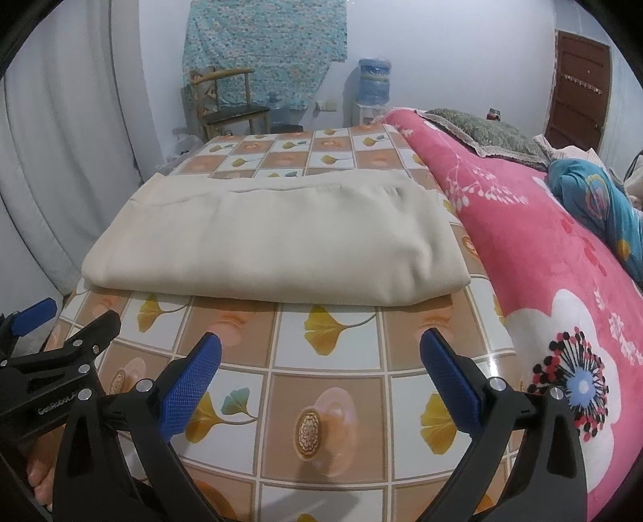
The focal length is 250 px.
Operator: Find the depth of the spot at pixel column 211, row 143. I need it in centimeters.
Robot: Looks like 66.0 centimeters.
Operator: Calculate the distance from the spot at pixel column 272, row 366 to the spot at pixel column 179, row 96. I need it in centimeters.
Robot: Roughly 241.2 centimeters in a straight line.
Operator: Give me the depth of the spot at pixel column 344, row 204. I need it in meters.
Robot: Around 0.311 meters.
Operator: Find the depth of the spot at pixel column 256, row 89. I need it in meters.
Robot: Maybe 1.754 meters.
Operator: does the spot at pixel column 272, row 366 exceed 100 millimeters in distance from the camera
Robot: yep
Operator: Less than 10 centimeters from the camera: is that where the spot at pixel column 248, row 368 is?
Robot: nope
